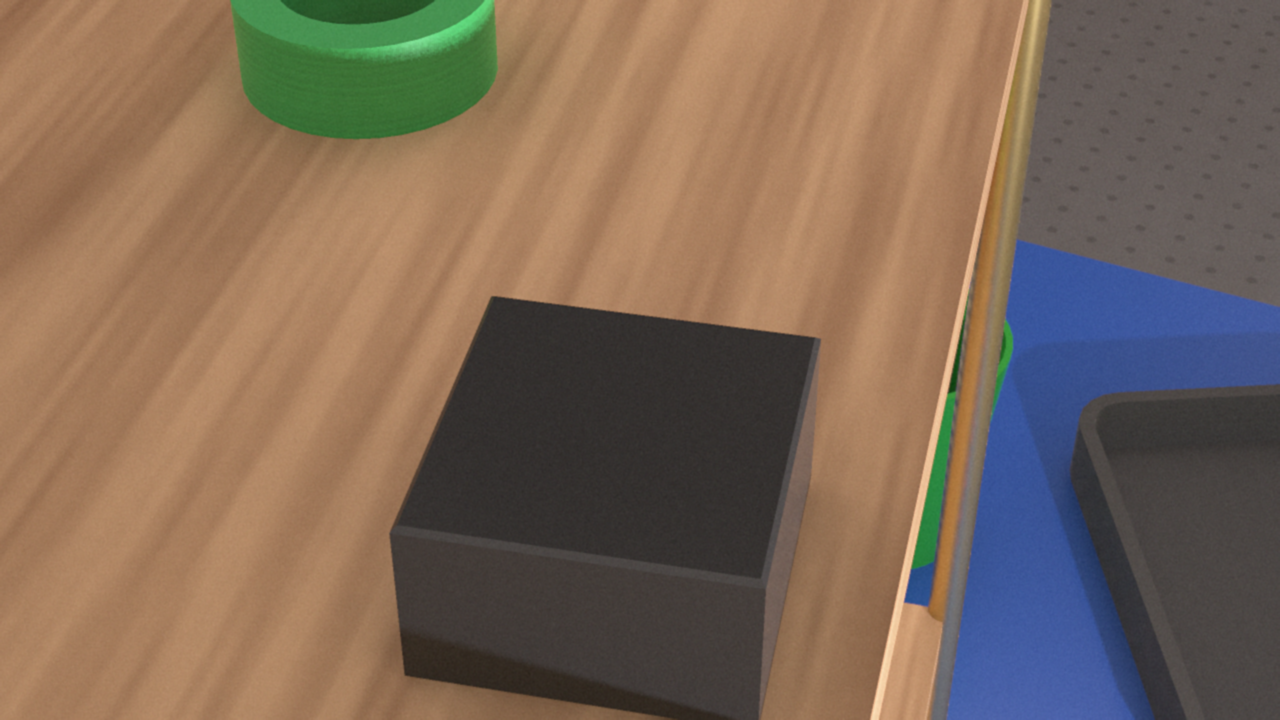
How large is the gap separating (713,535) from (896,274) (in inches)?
3.97

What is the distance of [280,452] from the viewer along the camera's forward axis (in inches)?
12.09

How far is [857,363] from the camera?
12.74 inches

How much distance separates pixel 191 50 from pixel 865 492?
6.83 inches

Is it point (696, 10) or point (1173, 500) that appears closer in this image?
point (696, 10)

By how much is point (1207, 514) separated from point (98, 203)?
0.679 metres

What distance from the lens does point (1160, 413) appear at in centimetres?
95.1

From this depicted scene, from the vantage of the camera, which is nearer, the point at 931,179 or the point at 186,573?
the point at 186,573

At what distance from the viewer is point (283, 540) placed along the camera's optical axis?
0.293 meters

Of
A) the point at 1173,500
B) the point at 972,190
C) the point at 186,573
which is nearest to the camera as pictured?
the point at 186,573

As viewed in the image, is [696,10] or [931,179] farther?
[696,10]

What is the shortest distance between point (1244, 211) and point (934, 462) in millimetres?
1670

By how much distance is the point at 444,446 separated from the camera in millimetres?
266

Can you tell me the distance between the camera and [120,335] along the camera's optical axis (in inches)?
12.95

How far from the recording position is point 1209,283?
2295 mm

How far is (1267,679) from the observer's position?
0.852m

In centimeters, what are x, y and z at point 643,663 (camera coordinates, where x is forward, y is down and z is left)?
(26.1, 3.9, 0.0)

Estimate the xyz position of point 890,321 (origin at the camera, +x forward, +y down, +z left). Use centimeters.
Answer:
(33.2, -0.6, -4.1)

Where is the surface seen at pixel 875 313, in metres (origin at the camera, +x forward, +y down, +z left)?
(0.333, -0.008, -0.038)

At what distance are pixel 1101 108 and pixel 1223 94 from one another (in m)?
0.164

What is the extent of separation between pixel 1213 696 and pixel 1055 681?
0.211 feet

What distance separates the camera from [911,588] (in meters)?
0.897

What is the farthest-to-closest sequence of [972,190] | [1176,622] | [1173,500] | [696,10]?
[1173,500]
[1176,622]
[696,10]
[972,190]
